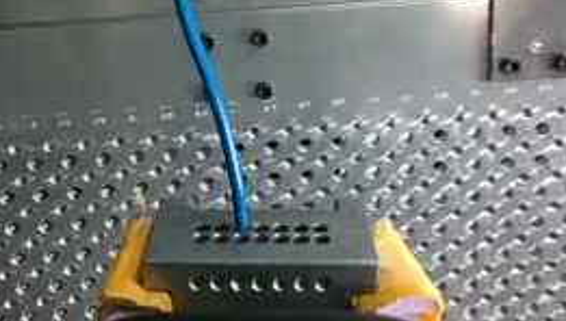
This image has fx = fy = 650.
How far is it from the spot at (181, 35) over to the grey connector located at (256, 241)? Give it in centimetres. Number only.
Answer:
26.4
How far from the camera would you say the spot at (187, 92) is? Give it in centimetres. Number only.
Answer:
37.3
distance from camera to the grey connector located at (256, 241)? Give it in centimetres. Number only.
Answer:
11.9
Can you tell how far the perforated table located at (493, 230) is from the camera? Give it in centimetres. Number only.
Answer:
41.3
